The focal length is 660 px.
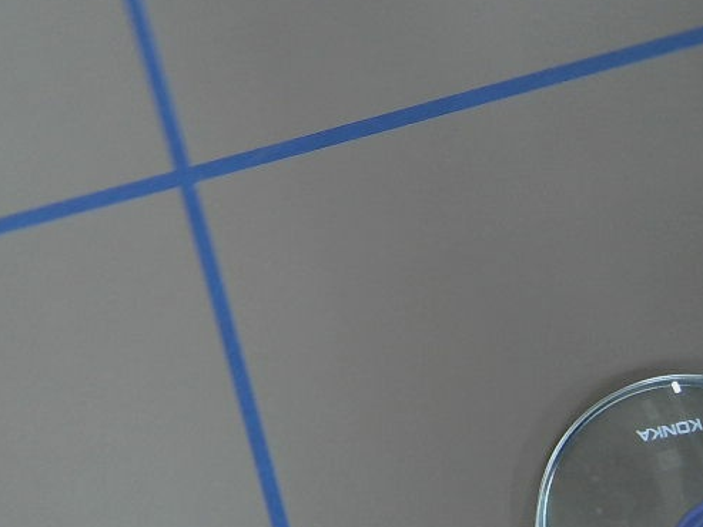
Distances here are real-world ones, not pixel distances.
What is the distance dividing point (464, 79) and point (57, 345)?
29.0 cm

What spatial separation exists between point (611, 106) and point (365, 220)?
0.160 metres

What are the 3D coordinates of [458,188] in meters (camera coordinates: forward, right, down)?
(0.396, 0.064, -0.045)

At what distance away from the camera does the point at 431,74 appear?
397 millimetres

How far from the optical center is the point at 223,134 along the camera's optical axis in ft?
1.298

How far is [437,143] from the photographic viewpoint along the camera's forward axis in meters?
0.396

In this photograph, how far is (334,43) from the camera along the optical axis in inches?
15.64

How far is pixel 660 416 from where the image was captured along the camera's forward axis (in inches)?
15.04

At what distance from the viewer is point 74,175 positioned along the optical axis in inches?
15.54

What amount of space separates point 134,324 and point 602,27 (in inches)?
13.00

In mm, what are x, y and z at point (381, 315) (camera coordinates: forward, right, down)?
(393, 18, 31)

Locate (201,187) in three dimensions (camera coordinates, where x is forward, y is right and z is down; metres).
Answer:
(0.395, -0.090, -0.046)

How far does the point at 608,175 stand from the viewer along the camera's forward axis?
1.299 ft

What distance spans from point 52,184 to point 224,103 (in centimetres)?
11.5

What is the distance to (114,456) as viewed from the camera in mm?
391

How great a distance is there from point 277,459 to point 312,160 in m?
0.180

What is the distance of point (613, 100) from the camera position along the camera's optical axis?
397 mm

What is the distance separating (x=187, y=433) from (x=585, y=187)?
27.8cm
